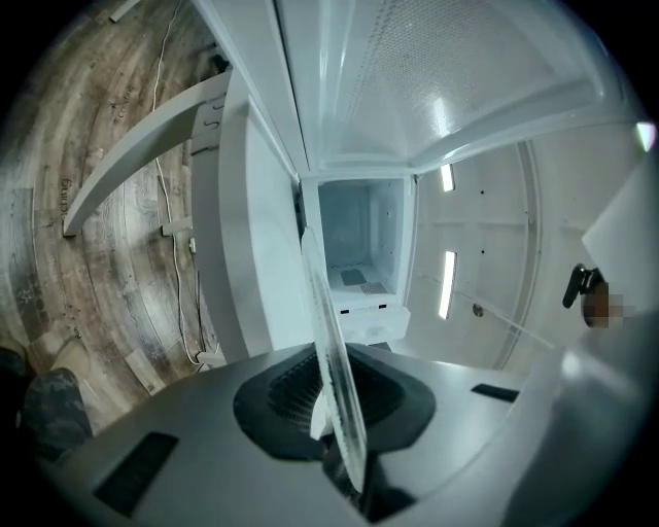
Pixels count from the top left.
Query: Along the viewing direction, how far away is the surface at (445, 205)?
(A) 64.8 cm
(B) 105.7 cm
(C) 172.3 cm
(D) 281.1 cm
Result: (D)
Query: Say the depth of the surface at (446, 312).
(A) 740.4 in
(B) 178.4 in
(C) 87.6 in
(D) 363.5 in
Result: (C)
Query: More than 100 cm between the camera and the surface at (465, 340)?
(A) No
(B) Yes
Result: (B)
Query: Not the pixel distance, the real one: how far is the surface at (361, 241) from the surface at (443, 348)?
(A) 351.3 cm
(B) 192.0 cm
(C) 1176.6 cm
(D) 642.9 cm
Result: (A)
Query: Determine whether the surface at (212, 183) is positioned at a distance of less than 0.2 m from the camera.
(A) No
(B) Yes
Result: (B)
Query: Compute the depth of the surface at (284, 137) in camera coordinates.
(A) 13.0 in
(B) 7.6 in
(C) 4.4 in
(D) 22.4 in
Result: (C)
